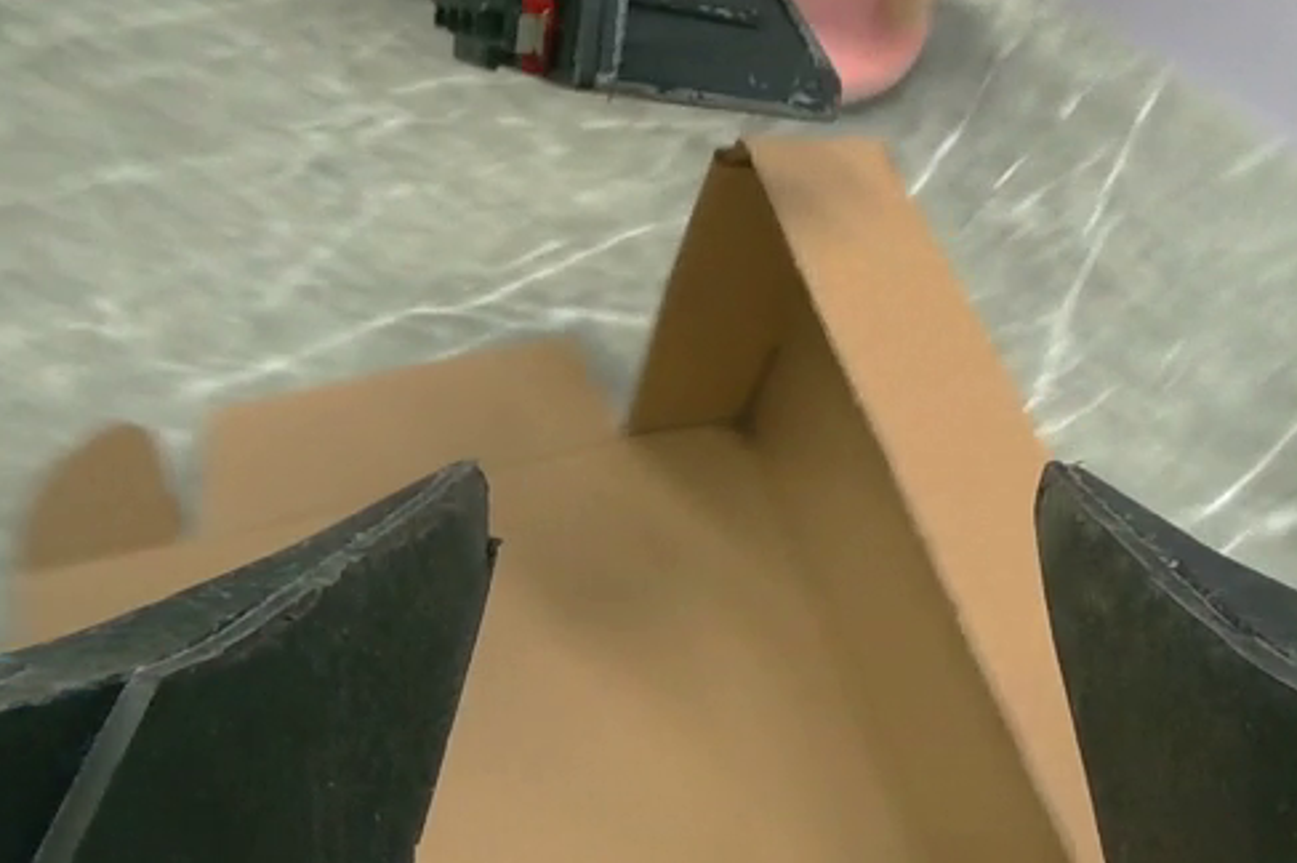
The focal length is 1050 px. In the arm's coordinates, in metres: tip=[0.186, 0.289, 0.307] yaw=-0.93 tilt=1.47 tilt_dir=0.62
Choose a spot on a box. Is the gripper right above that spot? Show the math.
Box: pixel (763, 757)
Spot straight below the gripper: (642, 840)
Error right in the image ≈ 0.045 m
Error up in the image ≈ 0.032 m
Image right, in the arm's axes = (cos(yaw), sin(yaw)) = (cos(-0.93), sin(-0.93)) = (0.598, -0.802)
Image up, in the arm's axes = (-sin(yaw), cos(yaw)) = (0.802, 0.598)
Move = error right * image right + error up * image up = 0.045 * (0.598, -0.802) + 0.032 * (0.802, 0.598) = (0.053, -0.017) m
Goal = tip + move = (0.186, 0.289) + (0.053, -0.017) = (0.239, 0.272) m
Distance to move = sqrt(0.053^2 + (-0.017)^2) = 0.056 m
Lined up (within 0.02 m)? 0.056 >= 0.02, so no
